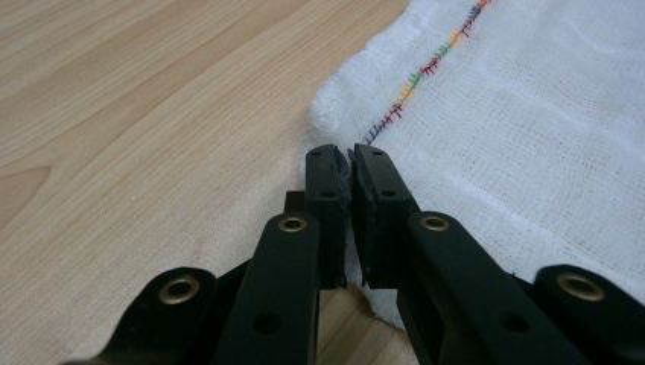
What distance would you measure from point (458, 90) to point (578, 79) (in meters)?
0.054

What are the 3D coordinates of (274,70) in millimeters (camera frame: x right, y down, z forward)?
(-20, -48, 140)

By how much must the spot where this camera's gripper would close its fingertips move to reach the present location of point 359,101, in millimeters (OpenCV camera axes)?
(4, -32, 10)

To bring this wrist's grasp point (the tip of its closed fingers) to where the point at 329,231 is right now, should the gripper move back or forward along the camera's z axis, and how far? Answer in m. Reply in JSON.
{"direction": "back", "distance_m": 0.030}

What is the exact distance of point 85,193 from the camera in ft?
0.371

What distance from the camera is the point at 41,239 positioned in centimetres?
10.6

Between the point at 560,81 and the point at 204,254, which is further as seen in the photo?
the point at 560,81

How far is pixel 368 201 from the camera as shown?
0.270 ft

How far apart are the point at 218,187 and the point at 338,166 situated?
0.044m

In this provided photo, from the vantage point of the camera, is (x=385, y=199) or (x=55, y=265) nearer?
(x=385, y=199)

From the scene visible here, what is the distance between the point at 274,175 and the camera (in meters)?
0.118

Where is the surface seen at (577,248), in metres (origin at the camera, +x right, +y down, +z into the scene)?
(0.084, 0.022, 0.108)

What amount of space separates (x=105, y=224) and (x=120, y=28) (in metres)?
0.097

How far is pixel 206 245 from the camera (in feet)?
0.347

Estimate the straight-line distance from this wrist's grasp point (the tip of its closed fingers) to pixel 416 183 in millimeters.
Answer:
24

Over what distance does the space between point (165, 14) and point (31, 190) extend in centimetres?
9.6

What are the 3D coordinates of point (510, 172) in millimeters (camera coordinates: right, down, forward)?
(69, -4, 120)

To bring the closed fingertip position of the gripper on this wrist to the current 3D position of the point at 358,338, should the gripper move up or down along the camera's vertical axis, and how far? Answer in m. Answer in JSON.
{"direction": "down", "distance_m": 0.043}

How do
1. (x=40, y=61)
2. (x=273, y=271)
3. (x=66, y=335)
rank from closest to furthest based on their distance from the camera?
(x=273, y=271), (x=66, y=335), (x=40, y=61)

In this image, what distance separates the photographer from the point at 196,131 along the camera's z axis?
0.412ft

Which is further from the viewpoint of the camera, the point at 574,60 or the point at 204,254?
the point at 574,60

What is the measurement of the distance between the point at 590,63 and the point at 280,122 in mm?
141

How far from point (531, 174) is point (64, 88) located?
0.185m

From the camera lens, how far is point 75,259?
0.103 meters

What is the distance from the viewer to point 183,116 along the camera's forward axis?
12.9 cm

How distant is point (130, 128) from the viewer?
126mm

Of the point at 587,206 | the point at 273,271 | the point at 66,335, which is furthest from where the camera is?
the point at 587,206
